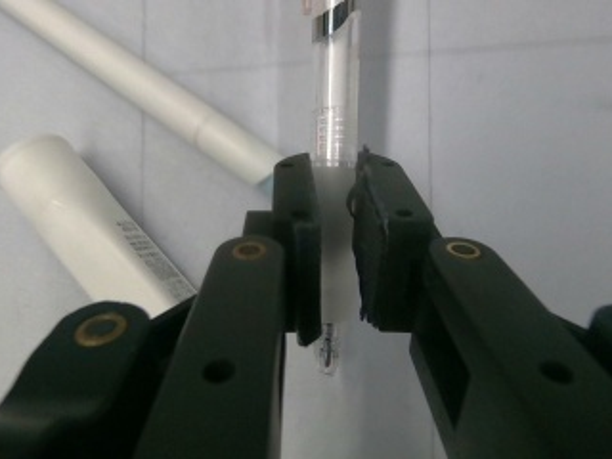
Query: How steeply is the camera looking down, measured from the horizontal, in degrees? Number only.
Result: 79
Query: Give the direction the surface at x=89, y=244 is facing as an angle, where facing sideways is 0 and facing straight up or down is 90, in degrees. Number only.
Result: 82
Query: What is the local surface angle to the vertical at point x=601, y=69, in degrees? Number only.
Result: 90
